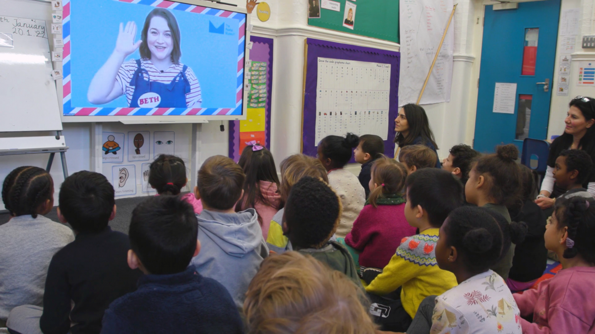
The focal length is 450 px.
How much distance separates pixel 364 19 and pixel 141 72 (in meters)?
2.49

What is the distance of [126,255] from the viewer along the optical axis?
127 cm

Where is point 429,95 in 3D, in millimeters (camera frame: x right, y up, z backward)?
(1641, 893, -5562)

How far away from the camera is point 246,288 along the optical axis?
135 cm

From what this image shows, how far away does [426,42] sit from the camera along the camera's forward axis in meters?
5.36

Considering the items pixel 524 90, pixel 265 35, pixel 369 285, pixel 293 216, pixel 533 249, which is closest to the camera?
pixel 293 216

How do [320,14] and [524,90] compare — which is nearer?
[320,14]

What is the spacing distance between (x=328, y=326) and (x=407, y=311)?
3.01ft

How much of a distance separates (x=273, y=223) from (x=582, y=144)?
7.57 feet

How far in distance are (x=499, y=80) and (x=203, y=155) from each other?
12.6ft

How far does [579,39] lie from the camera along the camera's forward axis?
189 inches

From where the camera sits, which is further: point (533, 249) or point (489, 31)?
point (489, 31)

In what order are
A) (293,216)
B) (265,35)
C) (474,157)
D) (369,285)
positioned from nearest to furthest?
(293,216) < (369,285) < (474,157) < (265,35)

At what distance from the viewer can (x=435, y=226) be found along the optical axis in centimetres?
154

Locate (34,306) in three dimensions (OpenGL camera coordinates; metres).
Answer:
(-0.81, -0.43, -1.37)

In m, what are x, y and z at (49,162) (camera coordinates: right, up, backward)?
(-1.65, 0.03, -2.99)

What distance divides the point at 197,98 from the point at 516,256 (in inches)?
101

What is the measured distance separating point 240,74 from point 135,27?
0.94m

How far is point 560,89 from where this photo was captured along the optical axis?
5.03 m

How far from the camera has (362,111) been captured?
483 cm

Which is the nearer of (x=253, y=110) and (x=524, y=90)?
(x=253, y=110)

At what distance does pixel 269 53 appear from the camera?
13.5ft

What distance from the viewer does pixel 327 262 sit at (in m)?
1.25
